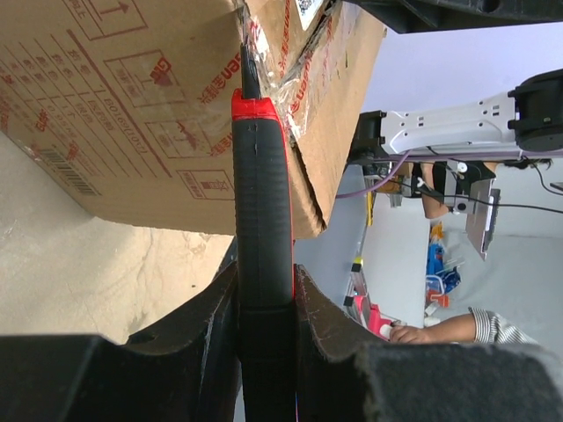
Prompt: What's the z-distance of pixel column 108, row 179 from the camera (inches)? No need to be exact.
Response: 8

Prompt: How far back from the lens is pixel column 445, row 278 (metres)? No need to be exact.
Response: 2.89

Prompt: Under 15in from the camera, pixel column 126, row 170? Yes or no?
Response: yes

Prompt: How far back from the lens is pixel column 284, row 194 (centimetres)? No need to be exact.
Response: 11

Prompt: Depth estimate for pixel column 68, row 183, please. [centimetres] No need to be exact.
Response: 23

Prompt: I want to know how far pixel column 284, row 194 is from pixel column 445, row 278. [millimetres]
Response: 3129

